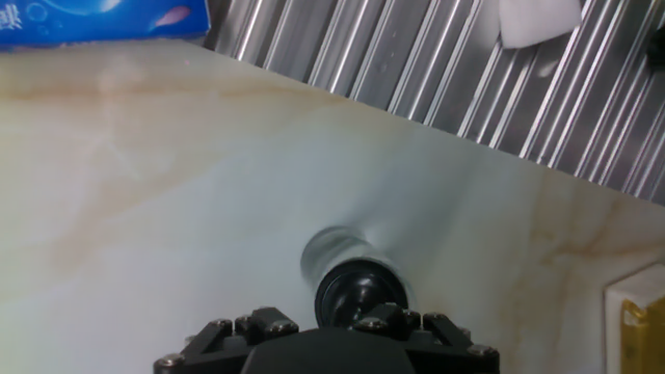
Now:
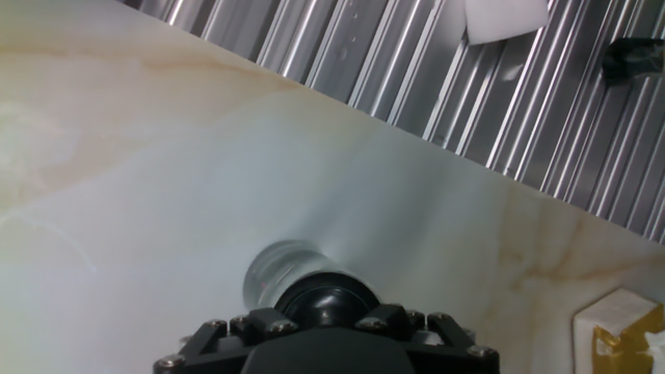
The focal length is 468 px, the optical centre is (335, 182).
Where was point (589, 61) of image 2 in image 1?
[633, 48]
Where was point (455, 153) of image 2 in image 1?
[489, 146]
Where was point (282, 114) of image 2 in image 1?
[330, 124]
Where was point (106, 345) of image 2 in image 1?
[200, 305]
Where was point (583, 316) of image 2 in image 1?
[614, 289]
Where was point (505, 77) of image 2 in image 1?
[540, 74]
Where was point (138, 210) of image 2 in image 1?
[220, 206]
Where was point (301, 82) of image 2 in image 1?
[346, 96]
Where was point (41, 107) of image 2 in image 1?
[146, 133]
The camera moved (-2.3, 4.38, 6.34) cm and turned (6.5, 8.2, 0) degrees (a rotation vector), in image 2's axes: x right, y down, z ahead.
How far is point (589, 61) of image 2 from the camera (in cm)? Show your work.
Match in image 1: (633, 48)
Lens distortion: small
With the camera's turn undone = (633, 48) rotated by (-6.5, -8.2, 0) degrees = (540, 112)
Shift in y = 112 - 61 = 51 px
Pixels from centre = 112 - 182 = -70 px
Depth = (focal length * move down - pixels from centre * move ahead) / shift = (468 * 4.38 - (-70) * 6.34) / 51 = (2049.84 - (-443.8)) / 51 = 2493.64 / 51 = 48.9 cm
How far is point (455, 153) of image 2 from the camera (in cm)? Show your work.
Match in image 1: (489, 146)
Lens distortion: small
With the camera's turn undone = (489, 146) rotated by (-6.5, -8.2, 0) degrees = (417, 200)
Shift in y = 200 - 153 = 47 px
Pixels from centre = 200 - 182 = 18 px
Depth = (focal length * move down - pixels from centre * move ahead) / shift = (468 * 4.38 - 18 * 6.34) / 47 = (2049.84 - 114.12) / 47 = 1935.72 / 47 = 41.2 cm
